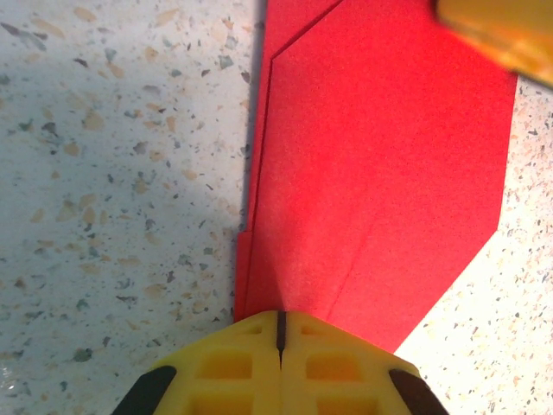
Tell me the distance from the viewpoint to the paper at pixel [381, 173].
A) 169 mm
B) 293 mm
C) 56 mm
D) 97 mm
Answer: D) 97 mm
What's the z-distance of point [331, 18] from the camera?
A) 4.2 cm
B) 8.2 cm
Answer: B) 8.2 cm
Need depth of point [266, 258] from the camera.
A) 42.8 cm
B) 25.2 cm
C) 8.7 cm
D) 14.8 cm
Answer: C) 8.7 cm
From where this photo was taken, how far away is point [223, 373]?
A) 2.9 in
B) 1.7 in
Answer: A) 2.9 in
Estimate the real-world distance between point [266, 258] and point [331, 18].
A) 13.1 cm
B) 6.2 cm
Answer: B) 6.2 cm
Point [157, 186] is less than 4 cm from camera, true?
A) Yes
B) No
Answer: B) No
